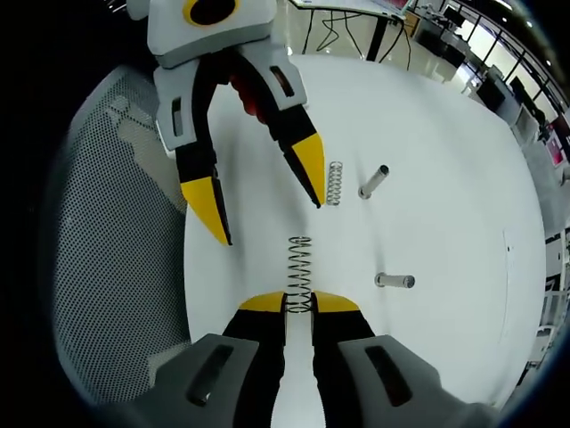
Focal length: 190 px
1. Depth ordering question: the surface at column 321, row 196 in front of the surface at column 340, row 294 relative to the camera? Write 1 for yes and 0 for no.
1
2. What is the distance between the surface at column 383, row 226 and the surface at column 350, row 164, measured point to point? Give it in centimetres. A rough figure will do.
Approximately 9 cm.
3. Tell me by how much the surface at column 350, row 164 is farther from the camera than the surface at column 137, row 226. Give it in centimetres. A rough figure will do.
by 6 cm
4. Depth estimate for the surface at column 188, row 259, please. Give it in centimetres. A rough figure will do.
It's roughly 19 cm from the lens.
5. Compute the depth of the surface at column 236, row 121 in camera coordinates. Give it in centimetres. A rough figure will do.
Somewhere near 25 cm.
